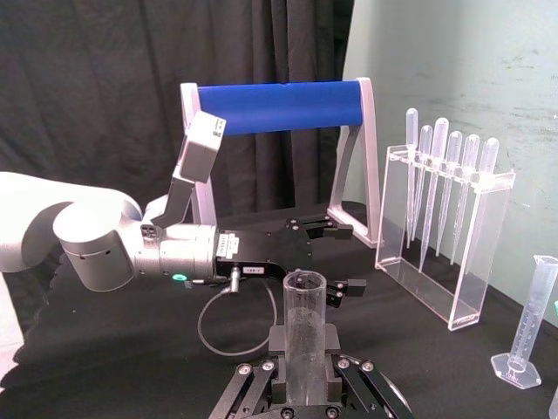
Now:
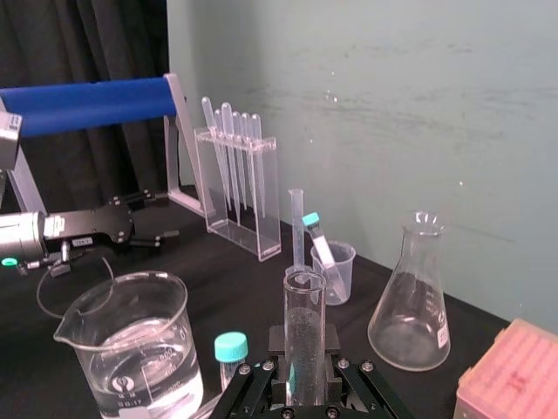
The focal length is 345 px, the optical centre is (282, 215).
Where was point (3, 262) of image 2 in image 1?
[174, 277]
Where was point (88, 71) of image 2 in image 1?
[268, 73]
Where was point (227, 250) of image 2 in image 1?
[401, 300]
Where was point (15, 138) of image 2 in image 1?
[216, 147]
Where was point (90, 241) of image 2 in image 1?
[261, 271]
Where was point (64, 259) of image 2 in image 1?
[233, 290]
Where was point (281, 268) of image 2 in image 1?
[482, 351]
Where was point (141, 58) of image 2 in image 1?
[324, 60]
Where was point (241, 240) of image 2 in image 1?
[419, 290]
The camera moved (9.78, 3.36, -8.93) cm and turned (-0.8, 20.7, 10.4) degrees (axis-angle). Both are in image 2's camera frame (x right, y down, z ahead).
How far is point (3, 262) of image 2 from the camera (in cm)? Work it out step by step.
Same point in image 1: (174, 277)
Lens distortion: small
Without the rotation = (174, 277) rotated by (0.8, -20.7, -10.4) degrees = (30, 319)
Parallax in y = 319 - 262 = 57 px
Pixels from centre = 319 - 215 = 104 px
Depth = (focal length * move down - pixels from centre * move ahead) / parallax = (345 * 3.36 - 104 * (-8.93)) / 57 = (1159.2 - (-928.72)) / 57 = 2087.92 / 57 = 36.6 cm
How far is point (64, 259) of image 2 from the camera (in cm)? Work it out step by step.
Same point in image 1: (233, 290)
Lens distortion: small
Without the rotation = (233, 290) rotated by (0.8, -20.7, -10.4) degrees = (110, 314)
Parallax in y = 314 - 259 = 55 px
Pixels from centre = 314 - 215 = 99 px
Depth = (focal length * move down - pixels from centre * move ahead) / parallax = (345 * 3.36 - 99 * (-8.93)) / 55 = (1159.2 - (-884.07)) / 55 = 2043.27 / 55 = 37.2 cm
